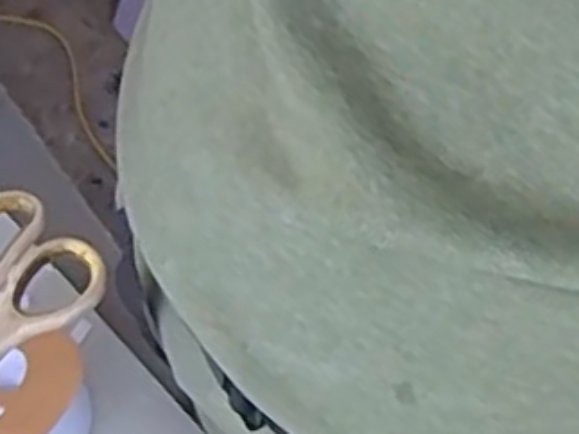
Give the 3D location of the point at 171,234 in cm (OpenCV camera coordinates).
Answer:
(-3.8, 0.5, 33.1)

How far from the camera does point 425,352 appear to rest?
27.9 cm

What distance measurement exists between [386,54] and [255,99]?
0.041 meters

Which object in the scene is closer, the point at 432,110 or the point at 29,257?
the point at 432,110

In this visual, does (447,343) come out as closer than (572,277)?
No

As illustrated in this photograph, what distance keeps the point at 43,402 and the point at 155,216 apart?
0.492 feet

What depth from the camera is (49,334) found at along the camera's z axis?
0.463m

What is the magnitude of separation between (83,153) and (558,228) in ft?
4.220

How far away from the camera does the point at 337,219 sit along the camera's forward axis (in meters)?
0.262

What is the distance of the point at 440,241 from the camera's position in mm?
252

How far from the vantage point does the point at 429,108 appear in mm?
266

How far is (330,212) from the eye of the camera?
10.36 inches

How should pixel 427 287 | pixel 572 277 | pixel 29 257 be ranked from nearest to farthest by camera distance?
pixel 572 277 < pixel 427 287 < pixel 29 257

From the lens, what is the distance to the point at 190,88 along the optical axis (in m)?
0.308

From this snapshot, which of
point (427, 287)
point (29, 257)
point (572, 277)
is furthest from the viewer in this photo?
point (29, 257)

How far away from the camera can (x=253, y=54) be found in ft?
0.961

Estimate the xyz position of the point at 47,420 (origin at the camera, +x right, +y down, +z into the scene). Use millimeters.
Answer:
(-105, 88, 443)

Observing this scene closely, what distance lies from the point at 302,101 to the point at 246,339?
0.267 feet

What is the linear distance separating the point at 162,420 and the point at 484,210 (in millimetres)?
281

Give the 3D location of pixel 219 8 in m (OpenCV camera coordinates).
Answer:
(-0.020, -0.061, 0.304)

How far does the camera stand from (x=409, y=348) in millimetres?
280

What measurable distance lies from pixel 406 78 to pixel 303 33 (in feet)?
0.094

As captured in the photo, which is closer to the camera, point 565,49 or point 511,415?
point 565,49
